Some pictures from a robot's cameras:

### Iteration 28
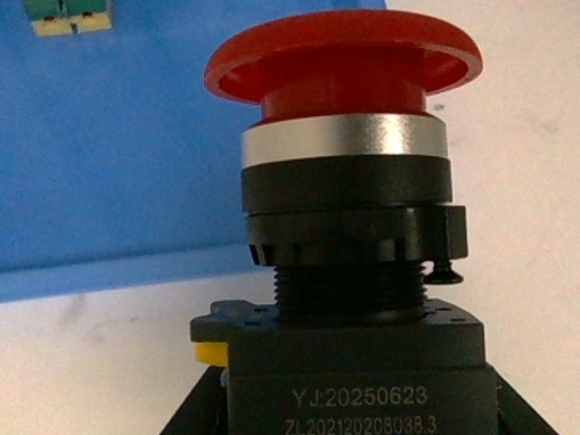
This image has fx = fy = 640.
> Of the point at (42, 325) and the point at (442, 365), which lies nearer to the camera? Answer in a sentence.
It looks like the point at (442, 365) is nearer.
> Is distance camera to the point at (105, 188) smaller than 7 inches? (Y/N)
N

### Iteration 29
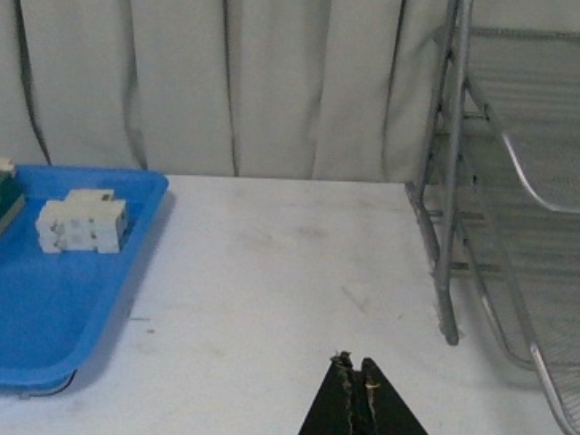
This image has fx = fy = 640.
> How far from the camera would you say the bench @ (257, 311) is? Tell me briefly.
Estimated at 21.3 inches.

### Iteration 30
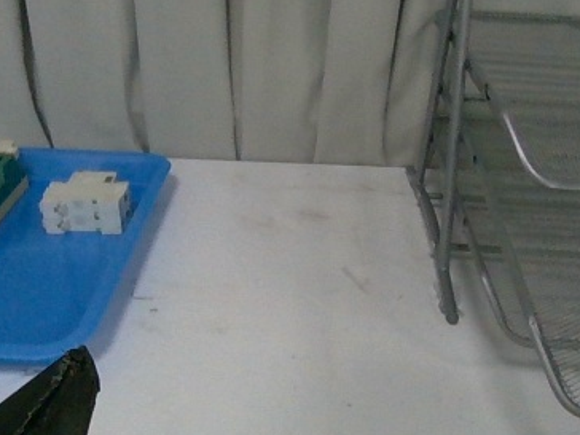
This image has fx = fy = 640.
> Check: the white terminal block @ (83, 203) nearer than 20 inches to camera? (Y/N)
N
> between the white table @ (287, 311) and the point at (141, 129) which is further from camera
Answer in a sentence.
That's the point at (141, 129).
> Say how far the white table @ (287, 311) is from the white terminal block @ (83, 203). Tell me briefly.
Close to 9.0 inches.

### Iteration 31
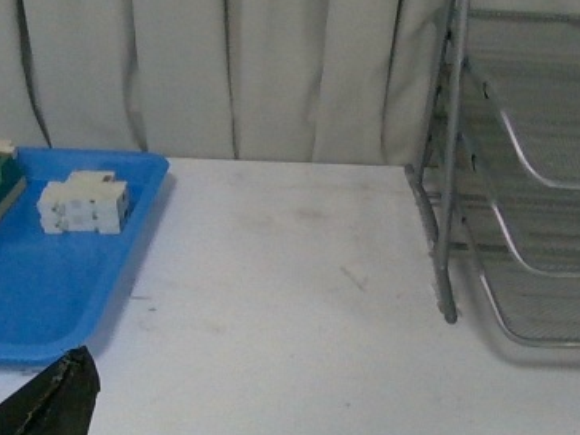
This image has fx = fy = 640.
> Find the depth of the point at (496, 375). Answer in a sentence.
It's roughly 18.2 inches from the lens.
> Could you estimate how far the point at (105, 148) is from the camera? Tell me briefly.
Estimated at 29.4 inches.
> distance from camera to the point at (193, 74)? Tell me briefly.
Approximately 27.2 inches.
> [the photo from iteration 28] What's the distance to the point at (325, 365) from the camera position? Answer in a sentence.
I'd say 2.8 inches.
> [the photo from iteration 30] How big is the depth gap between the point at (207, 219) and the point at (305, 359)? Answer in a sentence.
I'd say 7.0 inches.
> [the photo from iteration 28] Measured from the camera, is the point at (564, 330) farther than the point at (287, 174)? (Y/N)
Y
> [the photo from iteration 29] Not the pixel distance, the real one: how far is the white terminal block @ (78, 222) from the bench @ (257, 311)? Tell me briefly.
Approximately 7.7 inches.
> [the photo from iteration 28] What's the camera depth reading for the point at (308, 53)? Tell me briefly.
Close to 3.0 inches.
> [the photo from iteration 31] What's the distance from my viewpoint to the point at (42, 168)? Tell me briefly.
28.0 inches or so.
